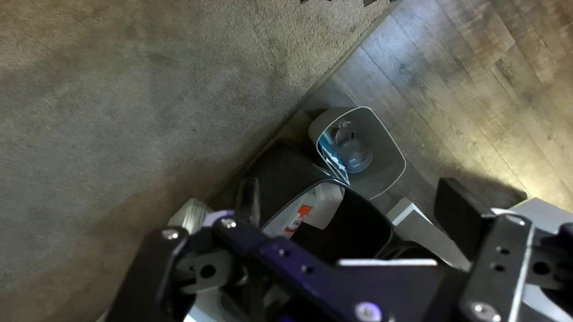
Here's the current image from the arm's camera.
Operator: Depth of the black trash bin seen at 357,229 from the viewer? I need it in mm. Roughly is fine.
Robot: 858 millimeters
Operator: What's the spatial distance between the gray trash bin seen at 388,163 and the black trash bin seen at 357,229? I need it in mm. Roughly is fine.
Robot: 322 millimeters
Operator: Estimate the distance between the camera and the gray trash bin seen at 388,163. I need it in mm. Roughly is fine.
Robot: 1087 millimeters
